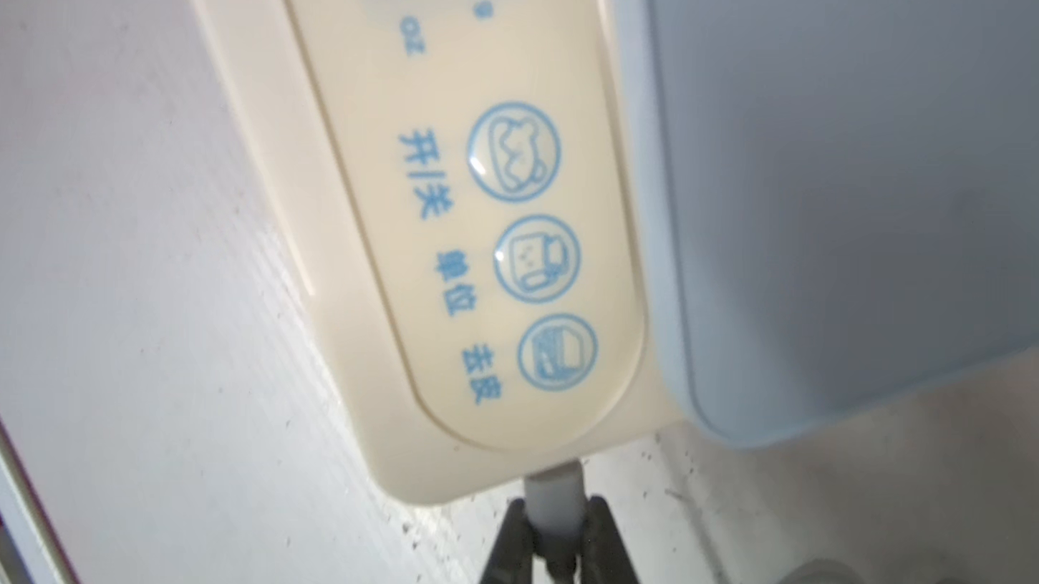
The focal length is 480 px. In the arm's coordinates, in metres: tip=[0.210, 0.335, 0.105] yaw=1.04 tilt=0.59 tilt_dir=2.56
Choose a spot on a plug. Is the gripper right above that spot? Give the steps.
Plug: at (554, 490)
Going straight down, the gripper lands at: (556, 520)
Gap right in the picture: about -0.002 m
Gap up in the picture: about 0.011 m
Picture right, in the arm's axes = (cos(yaw), sin(yaw)) = (cos(1.04), sin(1.04)) = (0.506, 0.862)
Picture up, in the arm's axes = (-sin(yaw), cos(yaw)) = (-0.862, 0.506)
Move = gap right * picture right + gap up * picture up = -0.002 * (0.506, 0.862) + 0.011 * (-0.862, 0.506) = (-0.010, 0.004) m
Goal = tip + move = (0.210, 0.335) + (-0.010, 0.004) = (0.200, 0.339) m
Distance to move = sqrt((-0.010)^2 + 0.004^2) = 0.011 m
Lined up (within 0.02 m)? 0.011 < 0.02, so yes
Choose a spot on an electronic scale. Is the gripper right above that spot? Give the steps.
Electronic scale: at (502, 207)
Going straight down, the gripper lands at: (556, 520)
Gap right in the picture: about -0.009 m
Gap up in the picture: about 0.051 m
Picture right, in the arm's axes = (cos(yaw), sin(yaw)) = (cos(1.04), sin(1.04)) = (0.506, 0.862)
Picture up, in the arm's axes = (-sin(yaw), cos(yaw)) = (-0.862, 0.506)
Move = gap right * picture right + gap up * picture up = -0.009 * (0.506, 0.862) + 0.051 * (-0.862, 0.506) = (-0.049, 0.018) m
Goal = tip + move = (0.210, 0.335) + (-0.049, 0.018) = (0.161, 0.353) m
Distance to move = sqrt((-0.049)^2 + 0.018^2) = 0.052 m
Lined up (within 0.02 m)? 0.052 >= 0.02, so no
